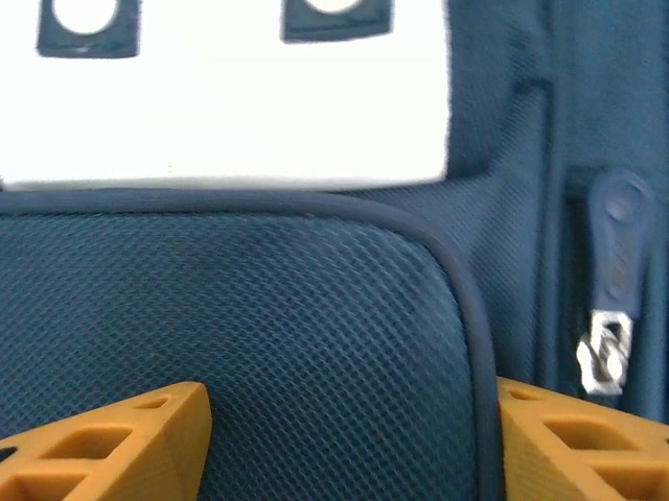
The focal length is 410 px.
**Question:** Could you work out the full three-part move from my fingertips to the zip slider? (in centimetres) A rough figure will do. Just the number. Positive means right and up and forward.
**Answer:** [7, 4, 2]

